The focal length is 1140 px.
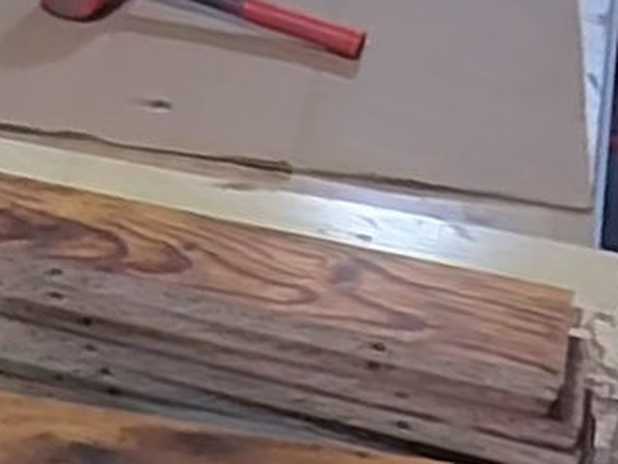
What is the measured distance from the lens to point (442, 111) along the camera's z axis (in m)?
1.017

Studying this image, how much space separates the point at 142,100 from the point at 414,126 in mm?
231

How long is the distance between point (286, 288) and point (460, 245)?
30.6 cm

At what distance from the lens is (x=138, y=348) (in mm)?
570

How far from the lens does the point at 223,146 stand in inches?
36.45

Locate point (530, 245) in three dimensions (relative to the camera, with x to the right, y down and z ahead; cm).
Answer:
(14.8, 1.0, 83.2)

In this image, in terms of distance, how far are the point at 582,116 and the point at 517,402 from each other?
1.730 feet

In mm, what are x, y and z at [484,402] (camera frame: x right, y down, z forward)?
(77, 77, 542)

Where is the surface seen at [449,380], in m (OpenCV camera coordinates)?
(0.062, 0.067, 0.537)

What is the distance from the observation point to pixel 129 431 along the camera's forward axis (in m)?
0.543

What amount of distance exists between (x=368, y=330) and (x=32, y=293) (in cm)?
16.9

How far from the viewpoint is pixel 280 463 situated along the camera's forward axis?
541mm

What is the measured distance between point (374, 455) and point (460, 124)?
19.77 inches

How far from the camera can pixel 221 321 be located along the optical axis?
54.8 cm

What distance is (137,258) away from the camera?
556 millimetres

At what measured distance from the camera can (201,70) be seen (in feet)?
3.295

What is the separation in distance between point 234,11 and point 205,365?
57.1 centimetres

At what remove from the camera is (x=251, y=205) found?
846mm
